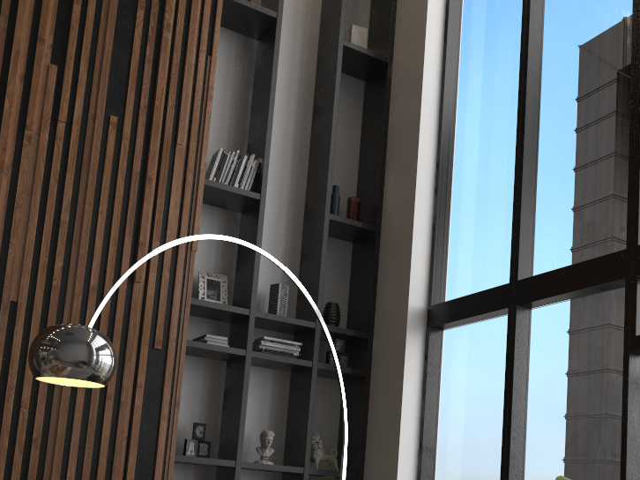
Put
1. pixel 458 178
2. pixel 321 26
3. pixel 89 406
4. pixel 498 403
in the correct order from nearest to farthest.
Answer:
pixel 89 406, pixel 498 403, pixel 458 178, pixel 321 26

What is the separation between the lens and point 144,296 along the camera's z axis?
473 cm

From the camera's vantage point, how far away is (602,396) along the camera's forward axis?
4007 millimetres

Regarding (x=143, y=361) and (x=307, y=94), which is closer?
(x=143, y=361)

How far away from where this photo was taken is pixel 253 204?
18.3ft

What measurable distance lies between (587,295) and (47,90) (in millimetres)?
3319

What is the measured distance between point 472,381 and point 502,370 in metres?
0.28

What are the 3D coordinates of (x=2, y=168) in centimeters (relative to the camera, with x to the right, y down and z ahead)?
(-179, -39, 449)

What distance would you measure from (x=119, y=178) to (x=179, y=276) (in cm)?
68

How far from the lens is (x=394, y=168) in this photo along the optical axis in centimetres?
595

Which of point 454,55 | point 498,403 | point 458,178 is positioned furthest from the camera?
point 454,55

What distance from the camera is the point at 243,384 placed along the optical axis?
199 inches

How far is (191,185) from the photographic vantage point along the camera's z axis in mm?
5061

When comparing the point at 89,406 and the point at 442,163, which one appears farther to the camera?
the point at 442,163

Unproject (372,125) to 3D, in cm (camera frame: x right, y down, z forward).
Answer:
(41, -87, 632)

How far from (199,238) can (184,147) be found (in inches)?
67.7

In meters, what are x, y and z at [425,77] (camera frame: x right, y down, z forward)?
(0.76, -1.14, 5.90)

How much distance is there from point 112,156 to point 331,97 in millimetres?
1859

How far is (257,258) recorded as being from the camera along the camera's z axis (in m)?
5.34

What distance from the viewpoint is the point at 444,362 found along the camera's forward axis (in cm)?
527

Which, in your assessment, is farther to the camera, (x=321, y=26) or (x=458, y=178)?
(x=321, y=26)

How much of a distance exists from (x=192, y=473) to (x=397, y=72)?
338 cm

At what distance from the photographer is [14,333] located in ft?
14.1
